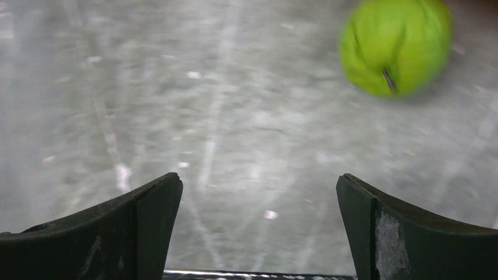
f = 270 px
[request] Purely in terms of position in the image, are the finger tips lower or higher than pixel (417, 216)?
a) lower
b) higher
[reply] b) higher
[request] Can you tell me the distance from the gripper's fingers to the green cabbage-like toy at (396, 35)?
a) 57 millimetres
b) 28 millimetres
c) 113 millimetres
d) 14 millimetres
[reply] c) 113 millimetres
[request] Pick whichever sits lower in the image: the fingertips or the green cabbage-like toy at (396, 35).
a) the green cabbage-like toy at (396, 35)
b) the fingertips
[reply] b) the fingertips
